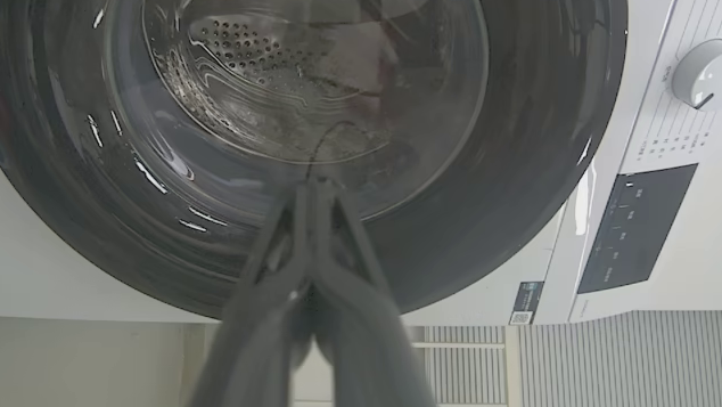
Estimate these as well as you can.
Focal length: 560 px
Which has the larger depth value, the spot at pixel (461,57) or the spot at pixel (66,298)? Tell me briefly. Answer: Looks like the spot at pixel (66,298).
What's the range from the camera to the spot at pixel (191,137)? Tell me briefly. Answer: The depth is 0.514 m.
Which is the closer of the two, the spot at pixel (593,217) or the spot at pixel (587,84)? Tell me briefly. Answer: The spot at pixel (587,84) is closer.
Under 0.3 m from the camera, the spot at pixel (437,21)? Answer: No.
From the camera, how far is the spot at pixel (10,137)? Tell me briefly. Answer: About 0.422 m from the camera.
